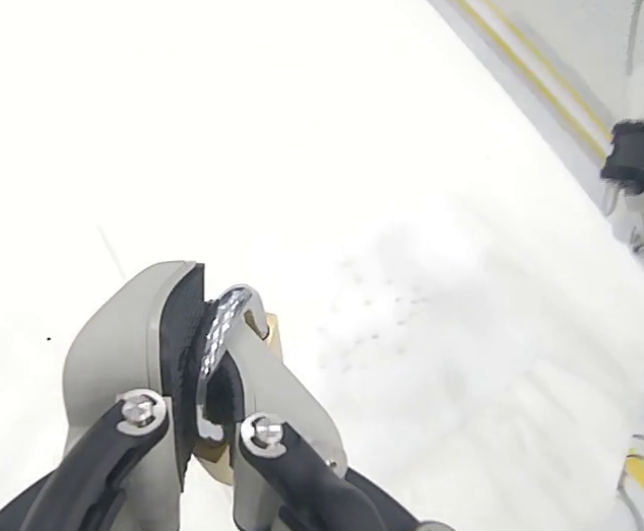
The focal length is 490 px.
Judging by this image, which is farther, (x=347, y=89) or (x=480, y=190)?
(x=480, y=190)

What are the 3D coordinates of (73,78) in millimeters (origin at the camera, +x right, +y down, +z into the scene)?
(-151, -117, 282)

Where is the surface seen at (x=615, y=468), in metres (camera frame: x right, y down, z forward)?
(0.248, 0.173, 0.446)

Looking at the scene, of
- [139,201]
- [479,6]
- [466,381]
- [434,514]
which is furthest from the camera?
[479,6]

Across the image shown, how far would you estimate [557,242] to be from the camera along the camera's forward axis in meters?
0.563

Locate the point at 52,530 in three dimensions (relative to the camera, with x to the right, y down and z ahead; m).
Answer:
(-0.036, 0.037, 0.057)

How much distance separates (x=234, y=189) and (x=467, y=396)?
0.218 meters

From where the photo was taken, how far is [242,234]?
30.6 centimetres

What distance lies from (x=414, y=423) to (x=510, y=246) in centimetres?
24.2

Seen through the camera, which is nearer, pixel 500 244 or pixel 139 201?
pixel 139 201

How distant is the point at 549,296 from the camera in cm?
50.0

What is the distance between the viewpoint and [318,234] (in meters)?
0.346

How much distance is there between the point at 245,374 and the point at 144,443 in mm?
31

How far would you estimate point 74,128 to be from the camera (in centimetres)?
26.6

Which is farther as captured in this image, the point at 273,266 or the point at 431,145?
the point at 431,145

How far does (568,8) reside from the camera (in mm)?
2731

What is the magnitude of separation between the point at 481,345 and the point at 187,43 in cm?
32.0

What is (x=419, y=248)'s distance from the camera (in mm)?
409

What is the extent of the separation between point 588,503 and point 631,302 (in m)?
0.290

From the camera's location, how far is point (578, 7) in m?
2.705

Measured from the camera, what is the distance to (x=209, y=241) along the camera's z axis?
288mm

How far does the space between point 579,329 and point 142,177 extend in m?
0.431

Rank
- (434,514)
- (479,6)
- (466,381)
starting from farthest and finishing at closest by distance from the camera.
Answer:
(479,6) → (466,381) → (434,514)
